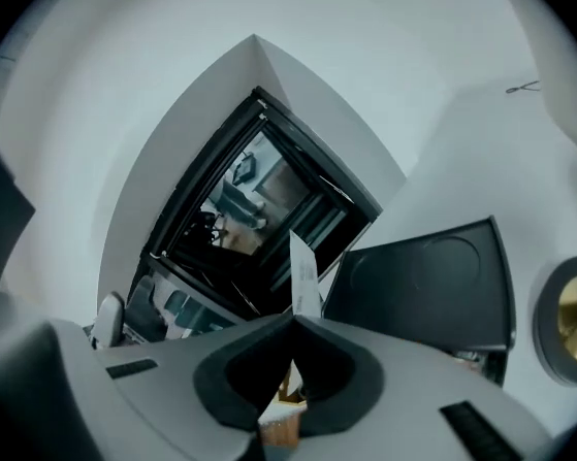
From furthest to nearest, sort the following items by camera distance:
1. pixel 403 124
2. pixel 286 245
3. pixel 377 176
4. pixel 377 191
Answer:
pixel 286 245 → pixel 377 191 → pixel 377 176 → pixel 403 124

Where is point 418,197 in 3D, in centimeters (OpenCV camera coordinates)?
(30.3, -8.0, 29.5)

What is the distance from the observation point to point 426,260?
0.15m

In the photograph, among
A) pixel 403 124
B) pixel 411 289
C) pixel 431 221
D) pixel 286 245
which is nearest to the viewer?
pixel 411 289

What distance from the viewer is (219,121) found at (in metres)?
0.52

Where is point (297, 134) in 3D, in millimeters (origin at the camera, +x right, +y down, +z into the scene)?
(37, -397, 584)

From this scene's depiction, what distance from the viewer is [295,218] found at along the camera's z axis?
1.33m

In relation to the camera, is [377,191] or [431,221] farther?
[377,191]

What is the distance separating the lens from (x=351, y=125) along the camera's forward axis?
386mm

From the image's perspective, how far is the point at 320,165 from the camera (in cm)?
63.0

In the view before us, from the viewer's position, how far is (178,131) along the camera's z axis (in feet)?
1.20

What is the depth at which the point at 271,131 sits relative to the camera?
66.8 centimetres

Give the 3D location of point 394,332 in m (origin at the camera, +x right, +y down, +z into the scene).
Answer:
(0.118, 0.113, 0.131)

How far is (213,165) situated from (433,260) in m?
0.72

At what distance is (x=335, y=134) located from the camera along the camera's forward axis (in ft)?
1.60

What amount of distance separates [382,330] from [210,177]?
28.42 inches

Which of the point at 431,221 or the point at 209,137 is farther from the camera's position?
the point at 209,137

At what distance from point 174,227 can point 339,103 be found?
0.78 metres

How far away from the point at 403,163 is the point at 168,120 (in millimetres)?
657

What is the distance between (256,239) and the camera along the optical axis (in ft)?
6.88

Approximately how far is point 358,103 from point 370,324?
48.4cm

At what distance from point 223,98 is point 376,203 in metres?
0.77

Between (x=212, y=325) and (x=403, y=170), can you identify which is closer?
(x=403, y=170)
